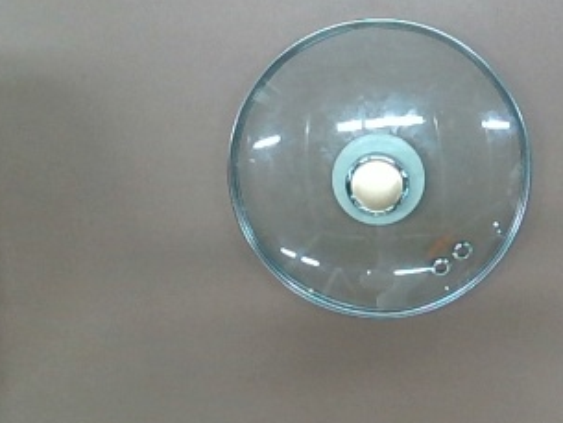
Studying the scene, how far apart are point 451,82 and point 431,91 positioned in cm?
1.7

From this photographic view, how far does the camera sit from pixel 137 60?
580 mm

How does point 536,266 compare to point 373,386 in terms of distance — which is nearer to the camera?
point 536,266

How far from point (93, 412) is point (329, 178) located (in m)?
0.290

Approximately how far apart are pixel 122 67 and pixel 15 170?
12.5cm

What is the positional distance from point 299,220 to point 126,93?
171 millimetres

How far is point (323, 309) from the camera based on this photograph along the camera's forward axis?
594mm

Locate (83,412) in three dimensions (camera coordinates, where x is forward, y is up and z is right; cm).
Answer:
(64.8, -17.2, -16.7)

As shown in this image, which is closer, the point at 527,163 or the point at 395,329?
the point at 527,163

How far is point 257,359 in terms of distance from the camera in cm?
61.2

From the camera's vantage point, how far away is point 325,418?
0.612 meters

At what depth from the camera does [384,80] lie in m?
0.549

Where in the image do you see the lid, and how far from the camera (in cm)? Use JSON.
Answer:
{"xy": [381, 165], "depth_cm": 51.5}

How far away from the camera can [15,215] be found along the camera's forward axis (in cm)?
62.3

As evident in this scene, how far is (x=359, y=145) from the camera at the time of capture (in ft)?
1.772

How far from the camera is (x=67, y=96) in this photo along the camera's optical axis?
59.6 centimetres

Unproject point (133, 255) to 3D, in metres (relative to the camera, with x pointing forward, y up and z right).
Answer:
(0.613, -0.036, -0.119)

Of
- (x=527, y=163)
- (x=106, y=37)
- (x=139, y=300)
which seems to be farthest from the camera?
(x=139, y=300)
